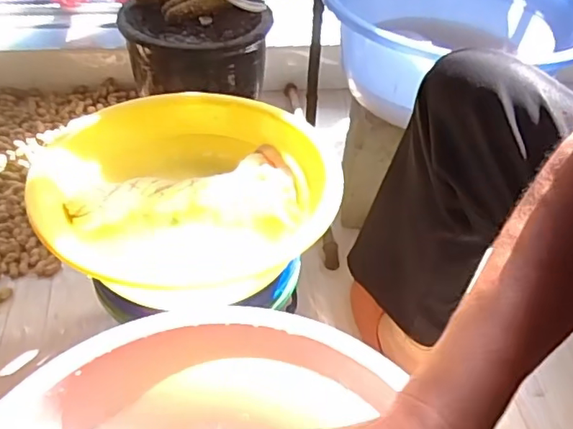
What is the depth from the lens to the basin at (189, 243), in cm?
69.1
